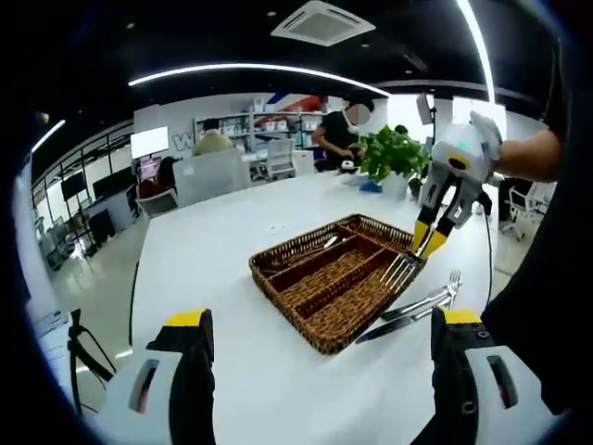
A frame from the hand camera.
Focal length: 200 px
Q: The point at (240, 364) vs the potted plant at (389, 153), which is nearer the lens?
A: The point at (240, 364).
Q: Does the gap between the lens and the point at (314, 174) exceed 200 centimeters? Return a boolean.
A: False
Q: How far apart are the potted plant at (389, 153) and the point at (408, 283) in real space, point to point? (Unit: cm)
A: The distance is about 60.2 centimeters.
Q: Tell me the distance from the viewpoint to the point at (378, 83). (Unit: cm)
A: Approximately 428.4 centimeters.
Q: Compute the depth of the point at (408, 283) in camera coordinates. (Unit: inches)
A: I'd say 14.0 inches.
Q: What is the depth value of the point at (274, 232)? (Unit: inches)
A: 23.7 inches, roughly.
